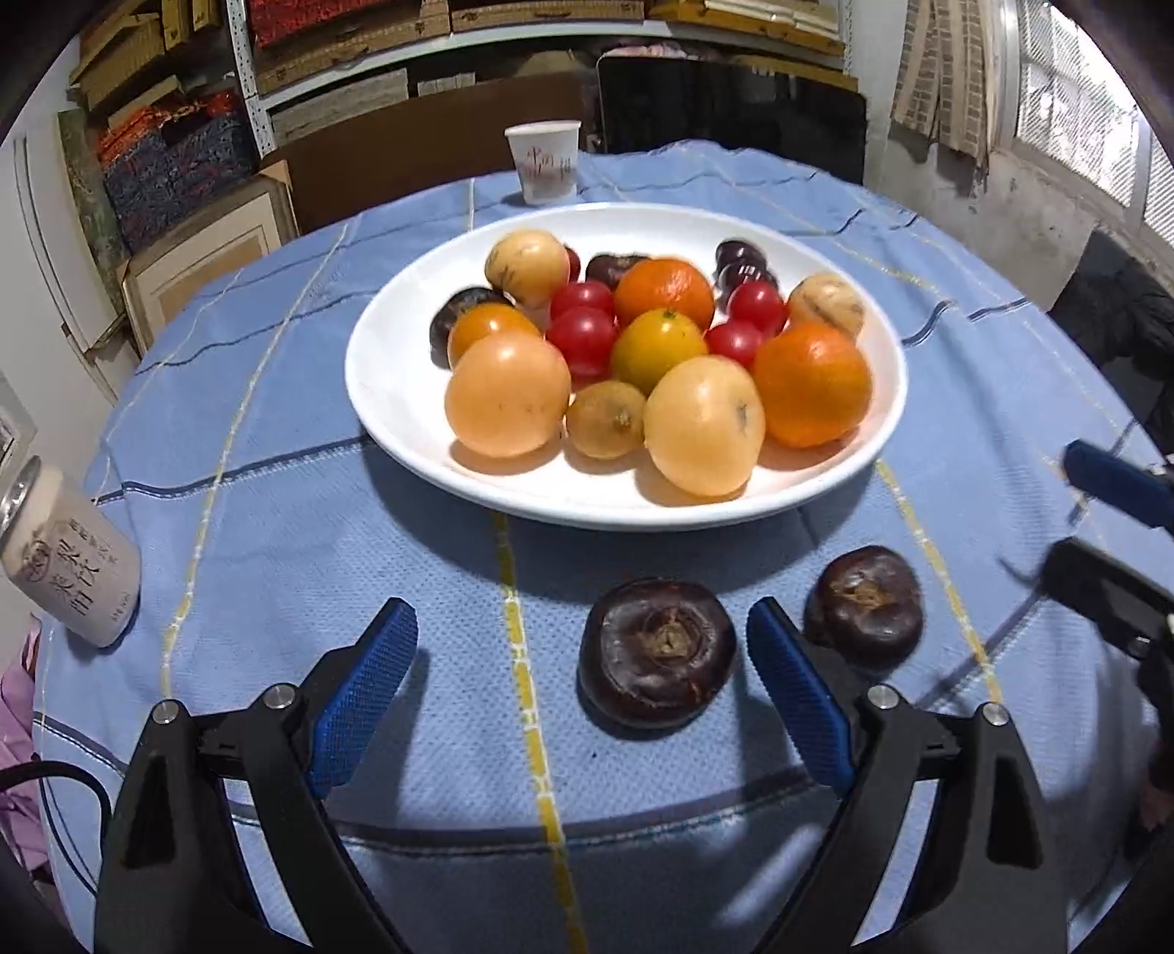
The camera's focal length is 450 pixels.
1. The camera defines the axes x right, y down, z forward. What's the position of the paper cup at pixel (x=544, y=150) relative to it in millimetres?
(-33, -303, 329)
